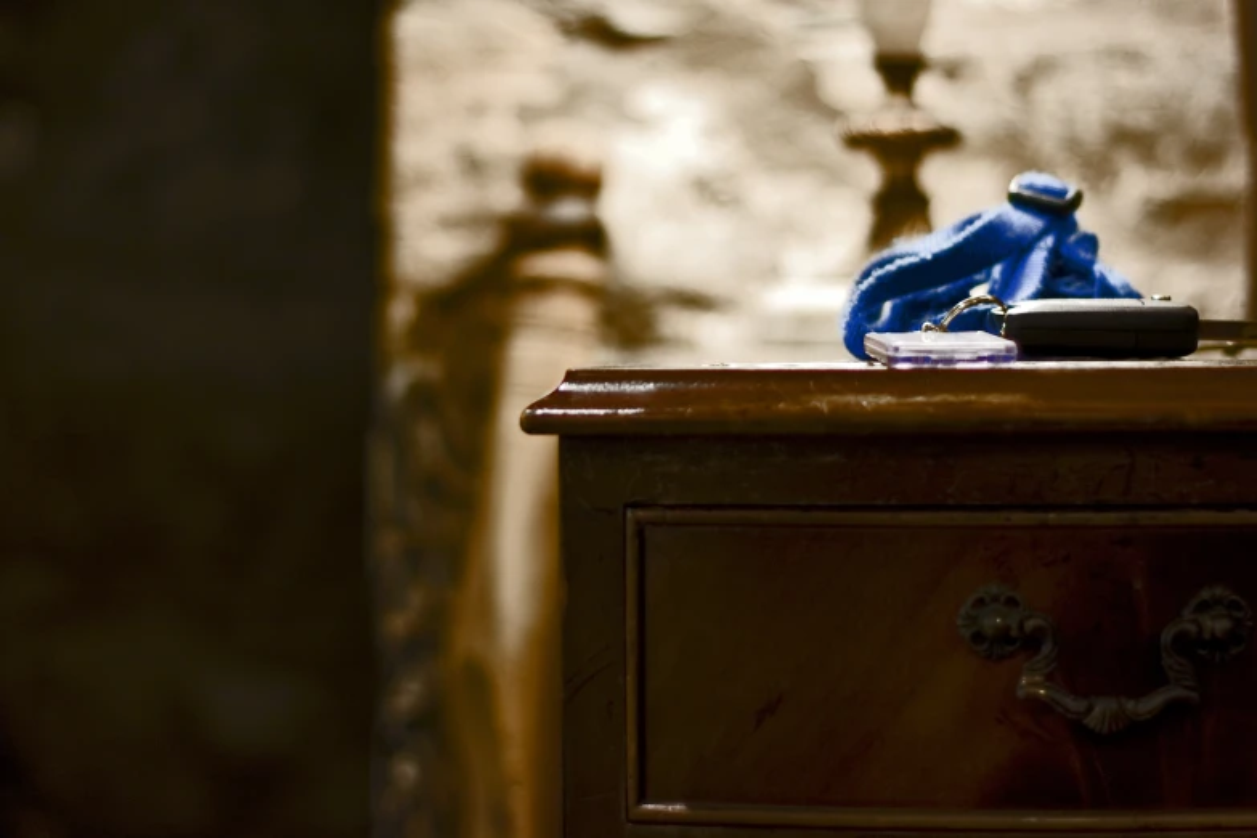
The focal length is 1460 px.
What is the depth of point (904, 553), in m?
0.478
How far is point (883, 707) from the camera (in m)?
0.480
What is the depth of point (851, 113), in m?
0.840
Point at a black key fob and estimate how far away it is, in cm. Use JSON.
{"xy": [1102, 328], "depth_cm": 52.4}
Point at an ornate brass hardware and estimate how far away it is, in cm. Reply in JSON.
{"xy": [1105, 713], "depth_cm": 47.0}
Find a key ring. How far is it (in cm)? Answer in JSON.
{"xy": [965, 309], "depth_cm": 58.9}
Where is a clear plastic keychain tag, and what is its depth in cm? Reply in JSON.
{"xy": [943, 342], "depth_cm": 50.5}
